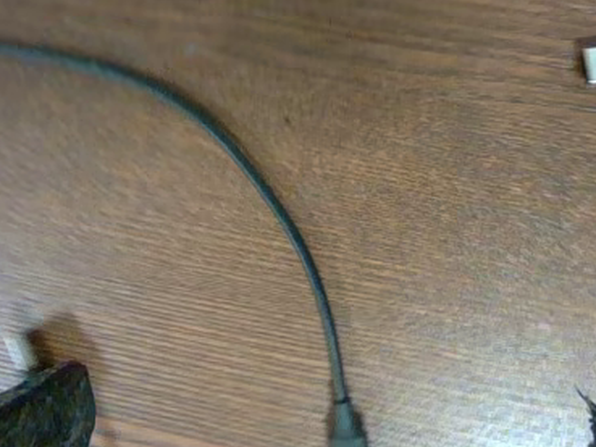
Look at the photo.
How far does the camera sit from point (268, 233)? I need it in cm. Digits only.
18.5

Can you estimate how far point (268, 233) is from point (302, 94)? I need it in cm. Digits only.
4.9

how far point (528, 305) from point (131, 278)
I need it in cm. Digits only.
14.0

